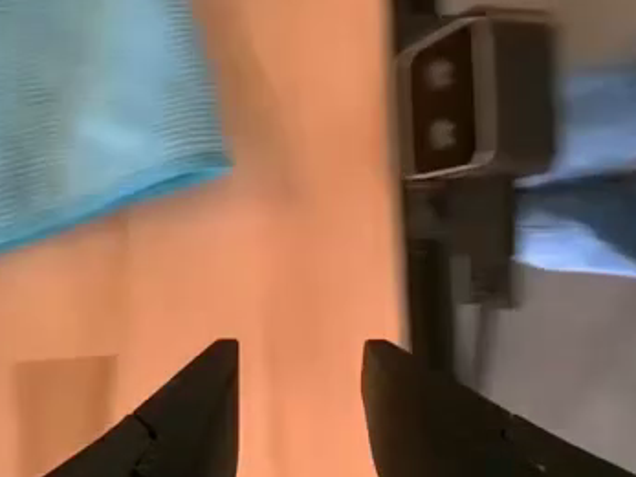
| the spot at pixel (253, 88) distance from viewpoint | 21 cm. |
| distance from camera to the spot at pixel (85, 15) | 19 cm. |
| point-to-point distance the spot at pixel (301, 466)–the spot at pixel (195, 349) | 6 cm. |
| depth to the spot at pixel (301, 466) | 21 cm. |
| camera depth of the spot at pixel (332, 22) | 22 cm. |
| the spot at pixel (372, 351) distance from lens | 10 cm. |
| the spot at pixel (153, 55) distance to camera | 20 cm. |
